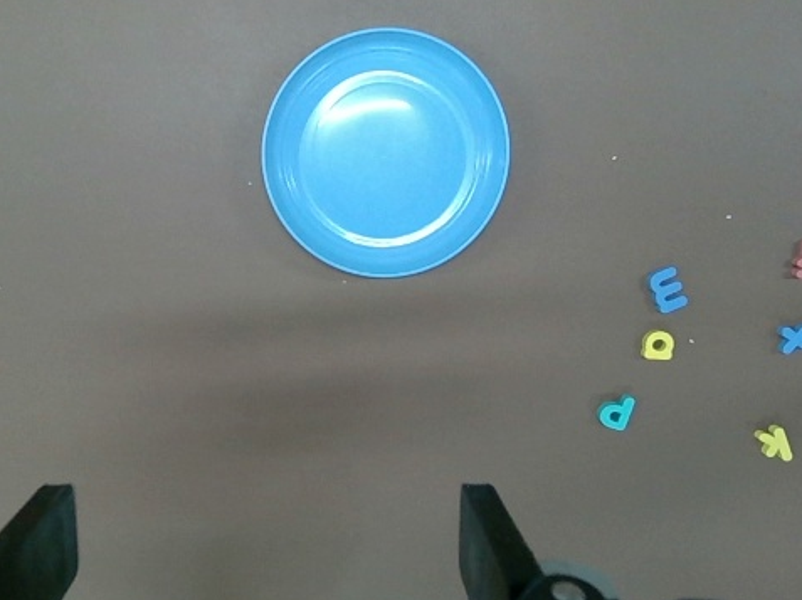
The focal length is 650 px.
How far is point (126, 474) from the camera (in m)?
0.590
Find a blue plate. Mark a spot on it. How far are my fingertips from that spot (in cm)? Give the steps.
Where the fingertips would meet: at (270, 499), depth ~ 16.4 cm
Blue plate: at (385, 145), depth ~ 53.6 cm
Forward = object depth - fingertip depth = 53.6 - 16.4 = 37.2 cm
Right of the fingertips ~ 7.2 cm
Down from the fingertips ~ -15.1 cm
Distance = sqrt(forward**2 + right**2 + down**2) = sqrt(37.2**2 + 7.2**2 + (-15.1)**2) = 40.8 cm
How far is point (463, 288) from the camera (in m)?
0.559
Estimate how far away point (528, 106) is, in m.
0.535
